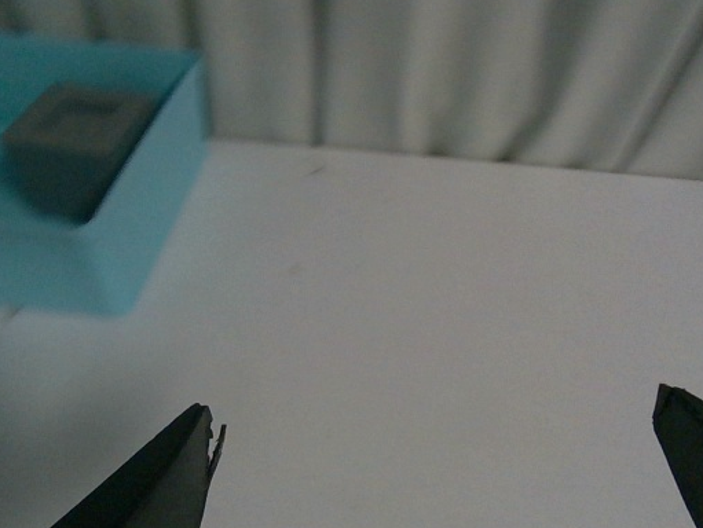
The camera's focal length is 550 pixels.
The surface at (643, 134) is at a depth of 54 cm.
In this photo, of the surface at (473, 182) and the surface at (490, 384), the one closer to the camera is the surface at (490, 384).
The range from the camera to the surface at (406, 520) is 33 cm.
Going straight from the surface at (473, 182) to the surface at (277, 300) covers 24 cm.
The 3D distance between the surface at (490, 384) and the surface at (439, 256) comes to 13 cm.
